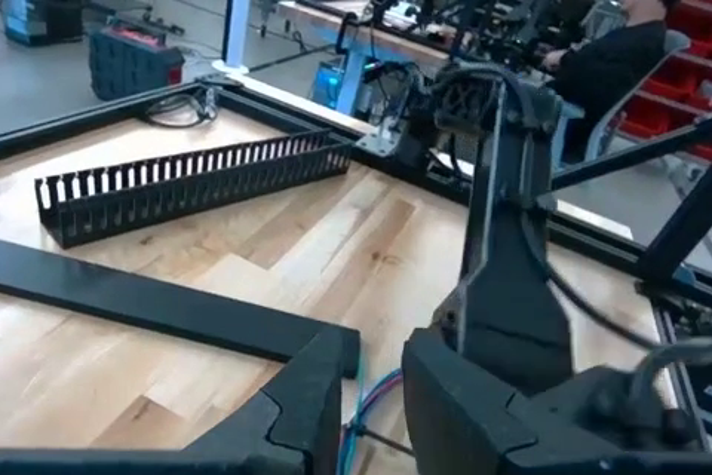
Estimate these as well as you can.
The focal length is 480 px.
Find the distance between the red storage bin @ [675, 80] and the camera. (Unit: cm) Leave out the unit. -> 409.4
